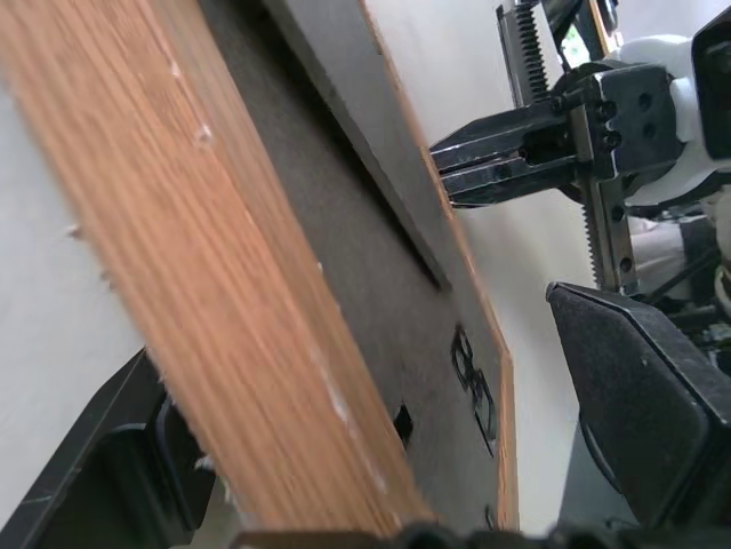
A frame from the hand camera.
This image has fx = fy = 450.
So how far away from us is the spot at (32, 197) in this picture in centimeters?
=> The camera is separated from the spot at (32, 197) by 7.1 cm.
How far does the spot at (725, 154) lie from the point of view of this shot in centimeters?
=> The range from the camera to the spot at (725, 154) is 15.1 cm.
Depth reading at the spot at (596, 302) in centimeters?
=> The camera sees the spot at (596, 302) at a depth of 8.4 cm.
